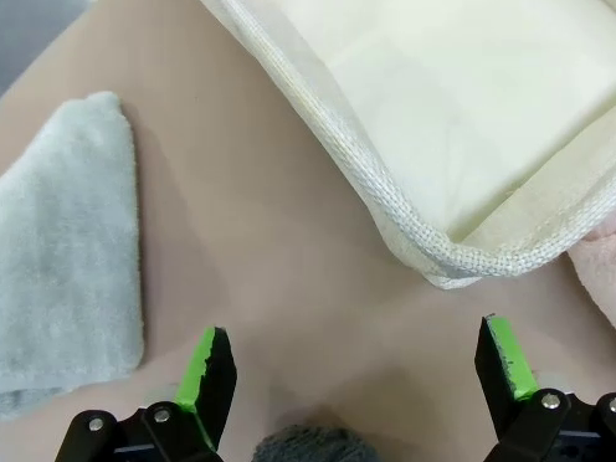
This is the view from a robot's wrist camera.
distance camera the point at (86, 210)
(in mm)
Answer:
~237 mm
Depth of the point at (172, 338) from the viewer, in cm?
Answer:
~26.9 cm
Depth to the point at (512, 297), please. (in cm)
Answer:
~22.8 cm
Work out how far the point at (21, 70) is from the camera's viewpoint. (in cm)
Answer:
~148.5 cm
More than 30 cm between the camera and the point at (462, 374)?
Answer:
no
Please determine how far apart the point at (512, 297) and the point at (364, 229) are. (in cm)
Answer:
~9.1 cm
